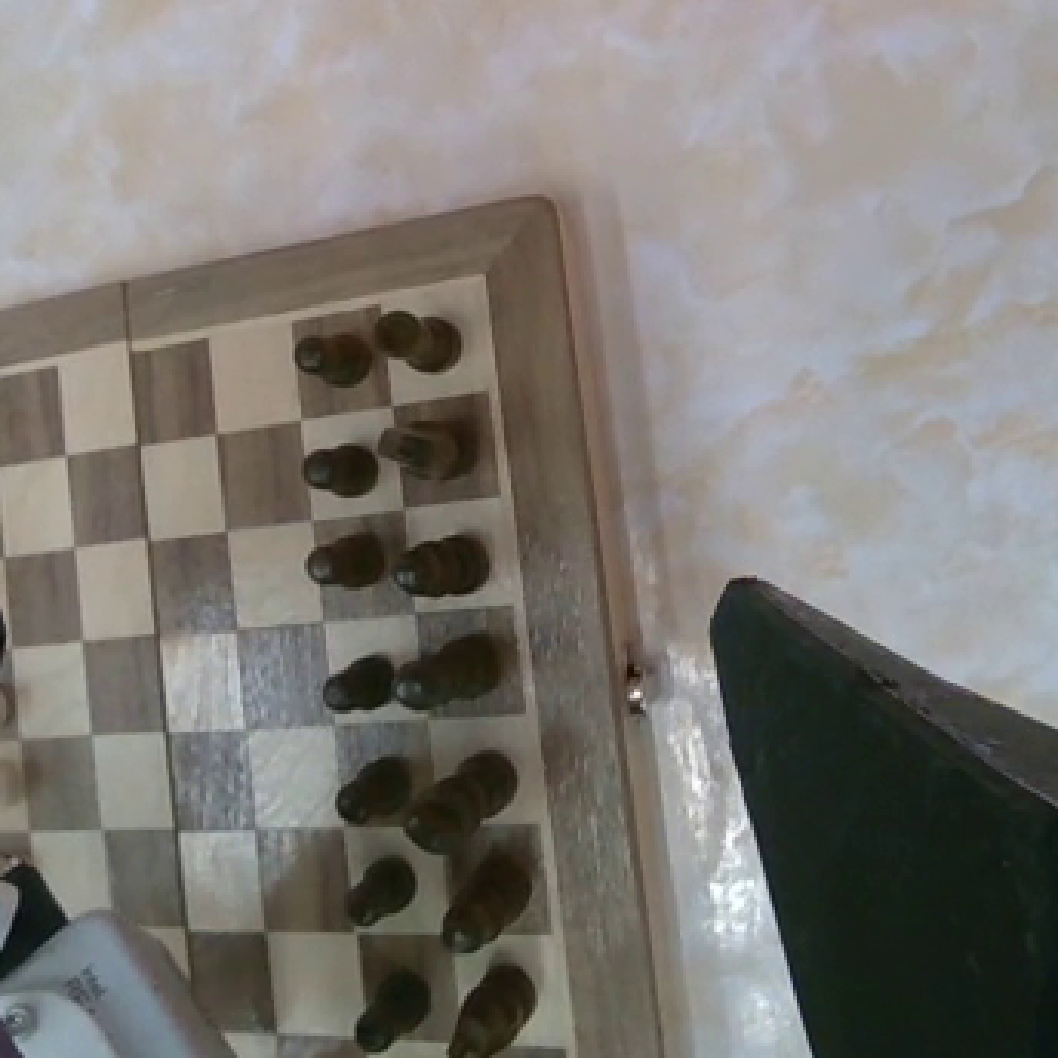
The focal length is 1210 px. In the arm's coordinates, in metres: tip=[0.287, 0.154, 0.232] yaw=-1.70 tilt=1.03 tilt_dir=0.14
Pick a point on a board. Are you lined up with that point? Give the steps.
Board: pixel (164, 767)
Going straight down, the gripper lands at: (673, 590)
Gap right in the image ≈ -0.156 m
Gap up in the image ≈ -0.058 m
Image right, in the arm's axes = (cos(yaw), sin(yaw)) = (cos(-1.70), sin(-1.70)) = (-0.129, -0.992)
Image up, in the arm's axes = (-sin(yaw), cos(yaw)) = (0.992, -0.129)
Move = gap right · image right + gap up · image up = -0.156 · (-0.129, -0.992) + (-0.058) · (0.992, -0.129) = (-0.037, 0.162) m
New position = tip + move = (0.287, 0.154) + (-0.037, 0.162) = (0.250, 0.316) m
Length of the move = √((-0.037)² + 0.162²) = 0.166 m
Lined up (within 0.02 m)? 0.166 ≥ 0.02, so no
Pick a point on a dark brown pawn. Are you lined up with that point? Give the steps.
Dark brown pawn: pixel (425, 342)
Going straight down, the gripper lands at: (673, 590)
Gap right in the image ≈ -0.058 m
Gap up in the image ≈ 0.067 m
Image right, in the arm's axes = (cos(yaw), sin(yaw)) = (cos(-1.70), sin(-1.70)) = (-0.129, -0.992)
Image up, in the arm's axes = (-sin(yaw), cos(yaw)) = (0.992, -0.129)
Move = gap right · image right + gap up · image up = -0.058 · (-0.129, -0.992) + 0.067 · (0.992, -0.129) = (0.074, 0.049) m
New position = tip + move = (0.287, 0.154) + (0.074, 0.049) = (0.361, 0.203) m
Length of the move = √(0.074² + 0.049²) = 0.089 m
Lined up (within 0.02 m)? 0.089 ≥ 0.02, so no
